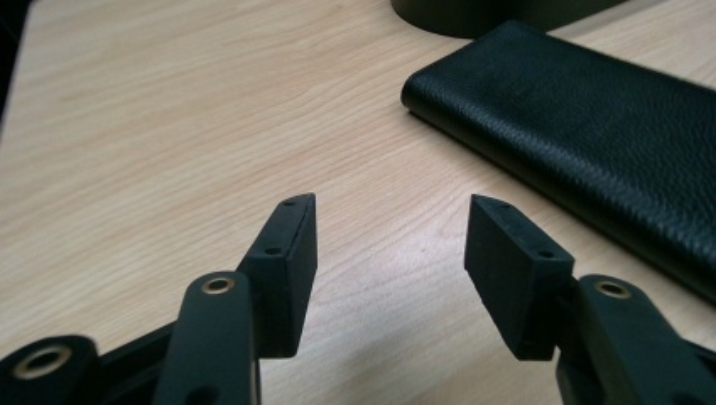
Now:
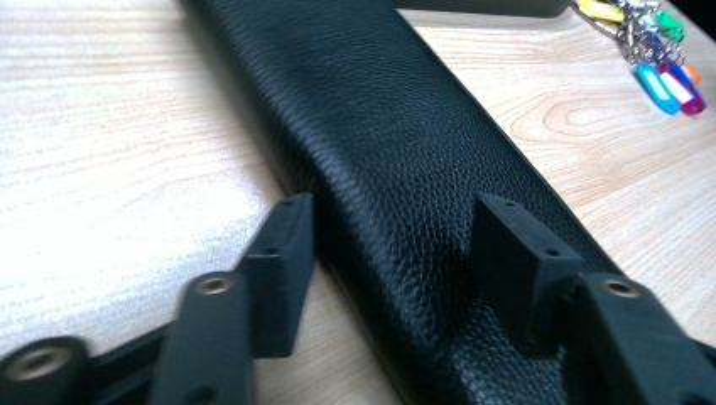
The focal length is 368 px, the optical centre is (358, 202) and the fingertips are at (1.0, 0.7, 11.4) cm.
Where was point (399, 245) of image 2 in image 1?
[674, 201]
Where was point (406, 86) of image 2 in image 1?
[599, 89]
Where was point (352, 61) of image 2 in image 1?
[549, 89]
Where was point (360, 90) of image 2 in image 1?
[570, 106]
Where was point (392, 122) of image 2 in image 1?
[607, 119]
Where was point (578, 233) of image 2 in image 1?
out of view
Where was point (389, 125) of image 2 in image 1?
[606, 122]
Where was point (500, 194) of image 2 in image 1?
out of view
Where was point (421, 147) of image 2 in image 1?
[642, 126]
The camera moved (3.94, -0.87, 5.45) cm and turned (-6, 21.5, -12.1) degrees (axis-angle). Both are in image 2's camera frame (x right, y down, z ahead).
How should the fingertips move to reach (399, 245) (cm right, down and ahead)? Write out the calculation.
In image 1: (674, 201)
Lens distortion: small
Corrected for the turn = (674, 201) rotated by (6, -21.5, 12.1) degrees = (485, 207)
Shift in x = 485 - 399 = 86 px
Pixels from centre = 485 - 358 = 127 px
Depth = (focal length * move right - pixels from centre * move ahead) / shift = (368 * 3.94 - 127 * 5.45) / 86 = (1449.92 - 692.15) / 86 = 757.77 / 86 = 8.8 cm
Right of the camera = (x - centre x) * depth / focal length = (399 - 358) * 8.8 / 368 = 1.0 cm
Down from the camera = (y - centre y) * depth / focal length = (245 - 202) * 8.8 / 368 = 1.0 cm
From the fingertips = (right, down, depth) - fingertips = (1.0, 1.0, 8.8) - (1.0, 0.7, 11.4) = (0.0, 0.3, -2.6) cm
If I closed now, would that point be between the fingertips? maybe
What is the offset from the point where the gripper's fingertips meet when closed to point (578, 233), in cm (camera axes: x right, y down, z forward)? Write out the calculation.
In image 1: out of view, so can't triangulate
Depth by eye ~ 11.4 cm
Right of the camera = (x - centre x) * depth / focal length = (578 - 358) * 11.4 / 368 = 6.8 cm
Down from the camera = (y - centre y) * depth / focal length = (233 - 202) * 11.4 / 368 = 1.0 cm
From the fingertips = (right, down, depth) - fingertips = (6.8, 1.0, 11.4) - (1.0, 0.7, 11.4) = (5.8, 0.3, 0.0) cm
If I closed now, would that point be between the fingertips? no
